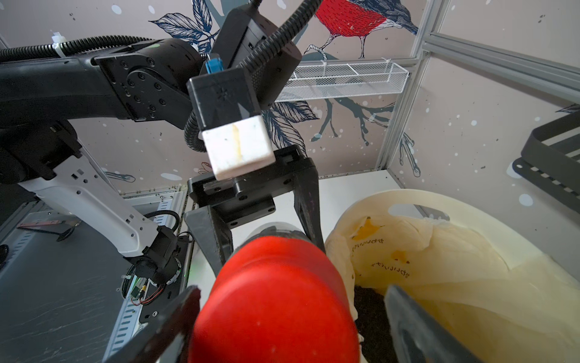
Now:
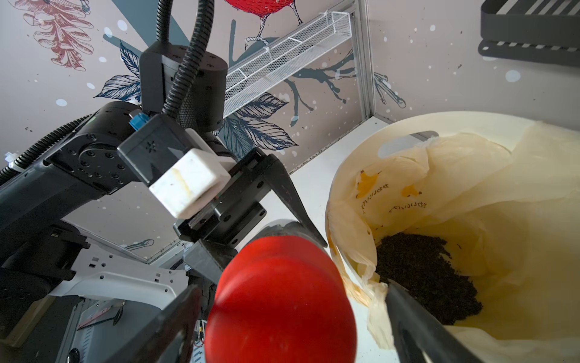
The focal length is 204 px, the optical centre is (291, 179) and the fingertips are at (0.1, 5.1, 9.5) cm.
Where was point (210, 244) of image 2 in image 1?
[214, 215]
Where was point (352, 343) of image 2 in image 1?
out of view
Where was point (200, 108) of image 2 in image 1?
[262, 84]
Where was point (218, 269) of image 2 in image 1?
[215, 244]
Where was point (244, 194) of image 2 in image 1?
[269, 183]
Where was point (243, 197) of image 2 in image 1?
[266, 186]
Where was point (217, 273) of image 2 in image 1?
[212, 248]
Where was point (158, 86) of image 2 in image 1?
[233, 44]
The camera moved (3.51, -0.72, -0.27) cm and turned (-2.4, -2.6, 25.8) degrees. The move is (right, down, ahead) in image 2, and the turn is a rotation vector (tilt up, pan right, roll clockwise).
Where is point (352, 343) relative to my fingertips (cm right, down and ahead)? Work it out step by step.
Match in image 1: out of view, so can't triangulate
Depth ≈ 8.0 cm
Right of the camera ≈ 2.4 cm
Down from the camera ≈ 6.0 cm
Offset = (right, down, depth) − fingertips = (2.4, 6.0, 8.0) − (0.1, 5.1, 9.5) = (2.3, 0.9, -1.5) cm
Between the fingers? maybe
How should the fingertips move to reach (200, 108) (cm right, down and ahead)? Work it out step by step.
Match in image 1: (262, 84)
Lens distortion: small, but non-square pixels can throw off triangulation
Depth ≈ 19.1 cm
Right of the camera ≈ -8.5 cm
Down from the camera ≈ -6.2 cm
Offset = (right, down, depth) − fingertips = (-8.5, -6.2, 19.1) − (0.1, 5.1, 9.5) = (-8.6, -11.3, 9.6) cm
Between the fingers? no
